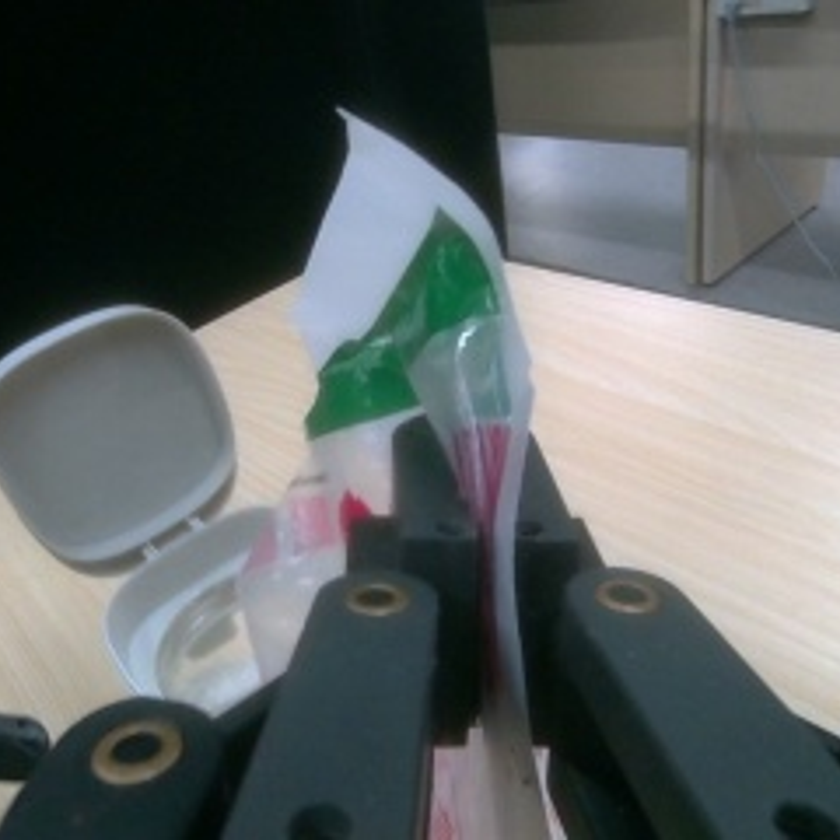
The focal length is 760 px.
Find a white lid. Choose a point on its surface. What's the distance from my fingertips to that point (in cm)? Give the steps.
Where the fingertips would meet: at (444, 464), depth ≈ 11.2 cm
White lid: at (103, 435), depth ≈ 23.8 cm
Forward = object depth − fingertip depth = 23.8 − 11.2 = 12.6 cm
Right of the fingertips ≈ -9.7 cm
Down from the fingertips ≈ -0.2 cm
Distance = √(forward² + right² + down²) = √(12.6² + (-9.7)² + (-0.2)²) = 15.9 cm
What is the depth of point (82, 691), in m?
0.346
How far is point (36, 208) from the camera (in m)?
0.910
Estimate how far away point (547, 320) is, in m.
0.543
